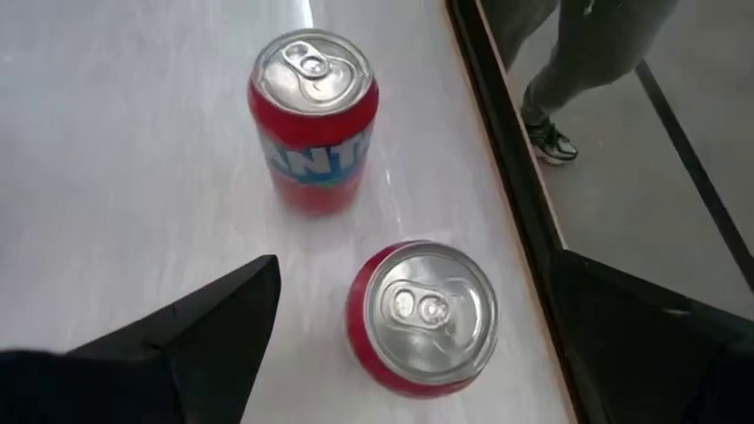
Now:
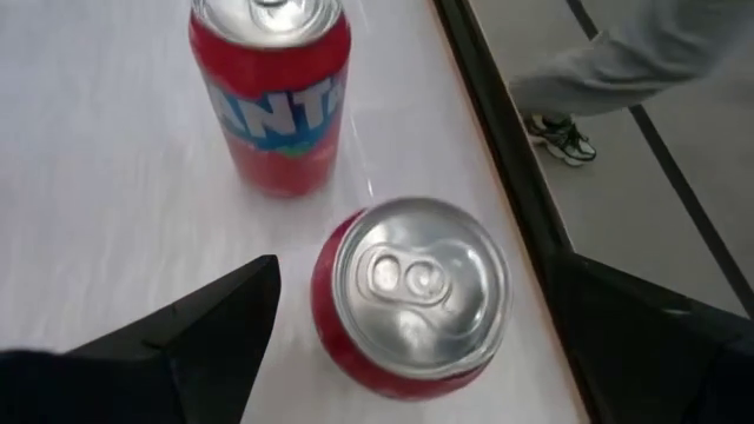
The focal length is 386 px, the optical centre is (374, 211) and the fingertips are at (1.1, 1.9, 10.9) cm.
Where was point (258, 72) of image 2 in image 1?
[303, 131]
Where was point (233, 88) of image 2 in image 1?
[282, 140]
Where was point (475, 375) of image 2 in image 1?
[470, 381]
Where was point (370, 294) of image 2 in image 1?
[390, 319]
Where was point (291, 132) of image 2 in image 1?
[327, 172]
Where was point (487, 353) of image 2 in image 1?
[478, 366]
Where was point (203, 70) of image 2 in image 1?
[258, 124]
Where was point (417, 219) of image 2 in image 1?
[430, 261]
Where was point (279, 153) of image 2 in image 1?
[316, 185]
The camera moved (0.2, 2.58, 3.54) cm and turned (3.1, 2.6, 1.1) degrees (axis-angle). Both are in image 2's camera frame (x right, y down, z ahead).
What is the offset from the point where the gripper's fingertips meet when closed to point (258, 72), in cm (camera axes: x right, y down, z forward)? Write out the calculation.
Same point in image 1: (303, 131)
Lens distortion: small
Without the rotation = (303, 131) rotated by (-3.1, -2.6, -1.1) degrees = (284, 153)
Parallax in y = 153 - 72 = 81 px
Pixels from centre = 153 - 211 = -58 px
Depth = (focal length * move down - pixels from centre * move ahead) / parallax = (386 * 2.58 - (-58) * 3.54) / 81 = (995.88 - (-205.32)) / 81 = 1201.2 / 81 = 14.8 cm
Right of the camera = (x - centre x) * depth / focal length = (258 - 374) * 14.8 / 386 = -4.4 cm
Down from the camera = (y - centre y) * depth / focal length = (72 - 211) * 14.8 / 386 = -5.3 cm
From the fingertips = (right, down, depth) - fingertips = (-4.4, -5.3, 14.8) - (1.1, 1.9, 10.9) = (-5.5, -7.2, 3.9) cm
Between the fingers? no
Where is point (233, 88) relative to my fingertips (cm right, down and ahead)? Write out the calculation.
Same point in image 1: (282, 140)
Lens distortion: small
Without the rotation = (282, 140) rotated by (-3.1, -2.6, -1.1) degrees = (263, 163)
Parallax in y = 163 - 88 = 75 px
Pixels from centre = 163 - 211 = -48 px
Depth = (focal length * move down - pixels from centre * move ahead) / parallax = (386 * 2.58 - (-48) * 3.54) / 75 = (995.88 - (-169.92)) / 75 = 1165.8 / 75 = 15.5 cm
Right of the camera = (x - centre x) * depth / focal length = (233 - 374) * 15.5 / 386 = -5.7 cm
Down from the camera = (y - centre y) * depth / focal length = (88 - 211) * 15.5 / 386 = -4.9 cm
From the fingertips = (right, down, depth) - fingertips = (-5.7, -4.9, 15.5) - (1.1, 1.9, 10.9) = (-6.8, -6.8, 4.6) cm
Between the fingers? no
